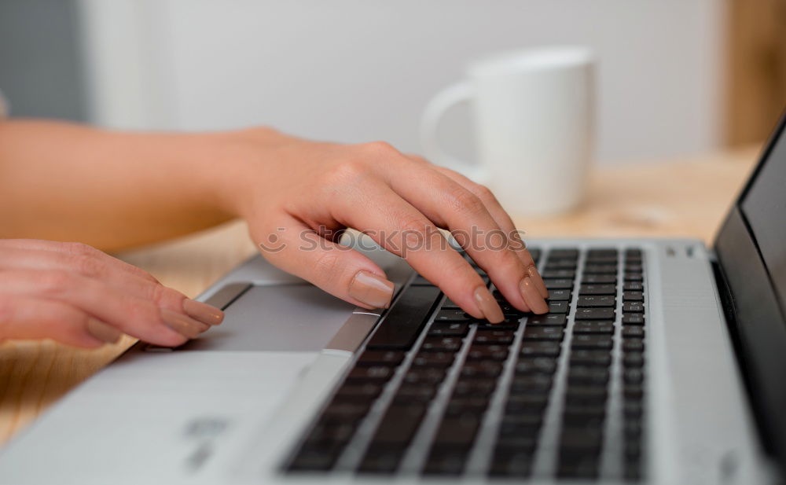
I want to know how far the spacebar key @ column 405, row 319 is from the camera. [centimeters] 52.1
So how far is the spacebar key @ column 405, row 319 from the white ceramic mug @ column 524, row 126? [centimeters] 26.6
